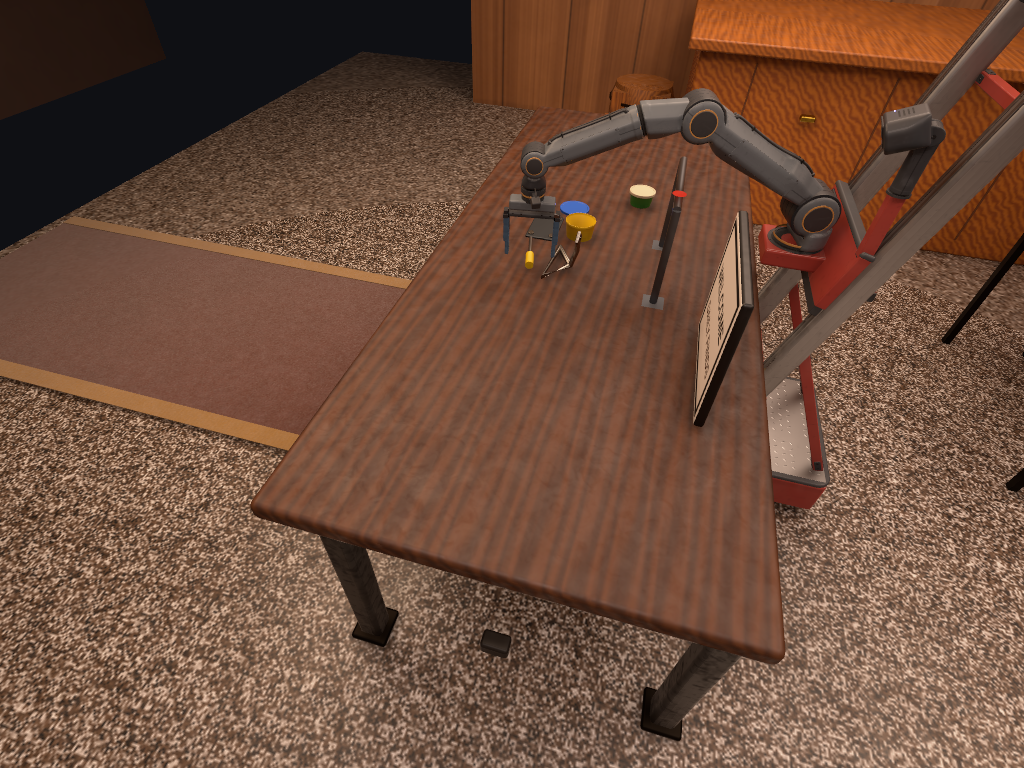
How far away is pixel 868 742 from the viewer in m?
1.460

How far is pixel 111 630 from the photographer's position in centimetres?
161.0

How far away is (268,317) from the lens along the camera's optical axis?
8.679 feet

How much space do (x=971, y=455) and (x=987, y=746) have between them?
3.762 ft

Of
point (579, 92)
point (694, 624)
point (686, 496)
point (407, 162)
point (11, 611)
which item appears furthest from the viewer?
point (579, 92)

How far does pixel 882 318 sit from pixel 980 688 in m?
1.838

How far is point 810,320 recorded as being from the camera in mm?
1486

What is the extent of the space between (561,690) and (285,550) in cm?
99.3

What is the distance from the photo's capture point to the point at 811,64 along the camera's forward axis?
2.823 meters

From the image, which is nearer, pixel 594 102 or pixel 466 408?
pixel 466 408

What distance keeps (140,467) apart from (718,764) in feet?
7.047

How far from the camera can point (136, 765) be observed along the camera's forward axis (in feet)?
4.527

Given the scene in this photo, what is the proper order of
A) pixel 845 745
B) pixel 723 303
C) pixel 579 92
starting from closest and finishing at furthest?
pixel 723 303 < pixel 845 745 < pixel 579 92

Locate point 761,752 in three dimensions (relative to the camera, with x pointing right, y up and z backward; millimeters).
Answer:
(667, -985, -1437)

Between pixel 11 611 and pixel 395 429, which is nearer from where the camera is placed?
pixel 395 429

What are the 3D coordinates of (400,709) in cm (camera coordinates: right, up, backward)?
(-30.8, -89.9, -148.5)

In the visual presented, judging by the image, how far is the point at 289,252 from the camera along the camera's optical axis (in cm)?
309.5

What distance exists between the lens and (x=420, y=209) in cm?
349.8

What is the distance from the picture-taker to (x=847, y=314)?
4.697ft

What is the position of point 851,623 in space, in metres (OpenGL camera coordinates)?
(1.064, -0.750, -1.685)

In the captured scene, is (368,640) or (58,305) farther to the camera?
(58,305)

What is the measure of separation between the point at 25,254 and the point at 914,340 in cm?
473.6

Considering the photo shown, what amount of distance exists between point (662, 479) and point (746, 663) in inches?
34.87
